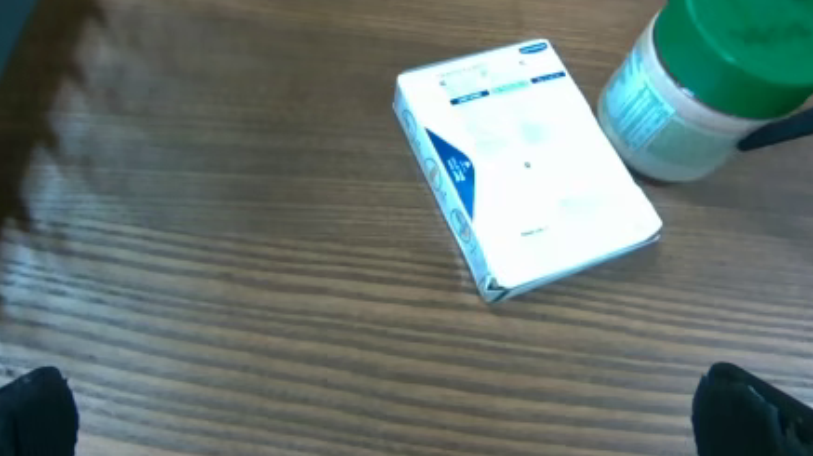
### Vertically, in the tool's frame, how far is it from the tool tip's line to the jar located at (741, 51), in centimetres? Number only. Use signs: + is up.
2.0

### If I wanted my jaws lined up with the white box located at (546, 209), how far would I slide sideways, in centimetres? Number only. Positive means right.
6.5

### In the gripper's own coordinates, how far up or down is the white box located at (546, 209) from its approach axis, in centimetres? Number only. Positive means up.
-4.6

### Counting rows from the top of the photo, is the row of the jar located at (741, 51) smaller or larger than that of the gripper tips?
smaller

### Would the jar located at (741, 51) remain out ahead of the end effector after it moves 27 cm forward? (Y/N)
N

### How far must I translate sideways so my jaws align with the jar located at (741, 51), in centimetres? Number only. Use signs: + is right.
12.9

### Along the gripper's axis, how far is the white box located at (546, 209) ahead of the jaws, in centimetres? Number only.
14.9

